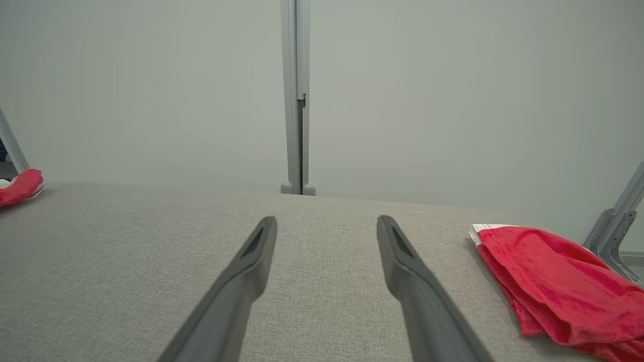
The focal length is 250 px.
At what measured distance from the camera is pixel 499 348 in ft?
0.623

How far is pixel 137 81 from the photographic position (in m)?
0.693

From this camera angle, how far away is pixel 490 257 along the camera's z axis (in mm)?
269

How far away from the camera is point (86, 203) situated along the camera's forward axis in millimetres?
387

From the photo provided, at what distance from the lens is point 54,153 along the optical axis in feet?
2.712

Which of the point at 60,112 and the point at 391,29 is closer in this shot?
the point at 391,29

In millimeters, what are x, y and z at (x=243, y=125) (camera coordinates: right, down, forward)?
(-218, -165, 720)

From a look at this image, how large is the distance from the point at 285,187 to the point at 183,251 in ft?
1.699

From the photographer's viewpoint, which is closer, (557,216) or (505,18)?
(505,18)

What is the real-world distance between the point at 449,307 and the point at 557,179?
2.959 ft

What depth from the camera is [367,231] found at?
33.5 cm

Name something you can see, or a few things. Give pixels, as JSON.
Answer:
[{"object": "crumpled garment", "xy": [20, 186]}, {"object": "metal bracket", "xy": [623, 229]}]

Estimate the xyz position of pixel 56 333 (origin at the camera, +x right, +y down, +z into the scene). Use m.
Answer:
(-0.209, 0.120, 0.187)

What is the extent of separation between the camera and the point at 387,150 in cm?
70.5

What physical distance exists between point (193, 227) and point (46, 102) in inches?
34.58

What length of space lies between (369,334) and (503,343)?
0.360 feet

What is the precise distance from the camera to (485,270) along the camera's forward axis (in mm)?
274
